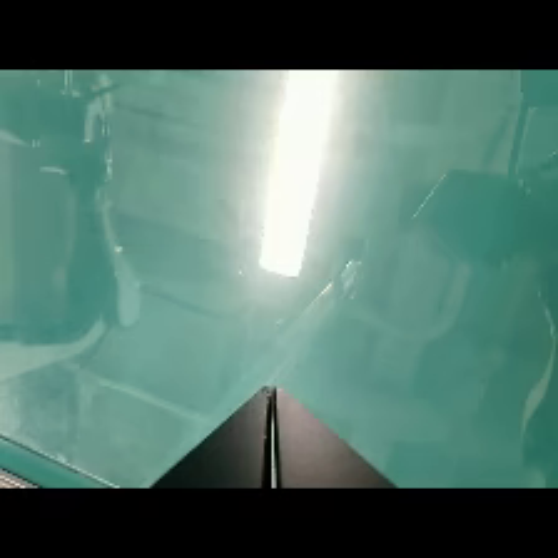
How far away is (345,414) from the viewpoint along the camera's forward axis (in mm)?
302

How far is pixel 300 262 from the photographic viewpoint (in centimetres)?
27.8

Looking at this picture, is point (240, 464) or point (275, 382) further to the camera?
point (275, 382)

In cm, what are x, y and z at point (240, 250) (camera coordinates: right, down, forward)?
(-0.1, -3.0, 28.8)

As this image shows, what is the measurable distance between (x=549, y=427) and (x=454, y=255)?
0.09 metres

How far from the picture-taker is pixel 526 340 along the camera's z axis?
251 millimetres

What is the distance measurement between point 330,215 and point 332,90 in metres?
0.05

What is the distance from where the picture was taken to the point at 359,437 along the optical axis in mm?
304

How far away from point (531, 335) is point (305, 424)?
6.31 inches

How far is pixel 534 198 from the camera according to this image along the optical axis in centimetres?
22.8

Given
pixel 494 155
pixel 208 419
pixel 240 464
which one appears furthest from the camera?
pixel 208 419

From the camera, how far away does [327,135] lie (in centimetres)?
25.0

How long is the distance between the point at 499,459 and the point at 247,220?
0.17 meters

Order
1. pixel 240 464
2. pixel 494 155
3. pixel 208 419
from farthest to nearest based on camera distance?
1. pixel 208 419
2. pixel 494 155
3. pixel 240 464

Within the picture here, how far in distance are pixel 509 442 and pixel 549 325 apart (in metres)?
0.06

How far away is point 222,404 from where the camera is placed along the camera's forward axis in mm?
333

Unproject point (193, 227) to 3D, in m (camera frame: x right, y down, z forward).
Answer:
(-0.025, -0.042, 0.295)

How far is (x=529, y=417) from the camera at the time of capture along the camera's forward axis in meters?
0.27

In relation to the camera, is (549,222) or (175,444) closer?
(549,222)

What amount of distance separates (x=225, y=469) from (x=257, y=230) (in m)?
0.18

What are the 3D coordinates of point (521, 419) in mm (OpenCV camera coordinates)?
(130, 51, 267)

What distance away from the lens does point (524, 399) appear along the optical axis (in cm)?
26.3

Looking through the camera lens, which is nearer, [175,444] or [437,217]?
[437,217]
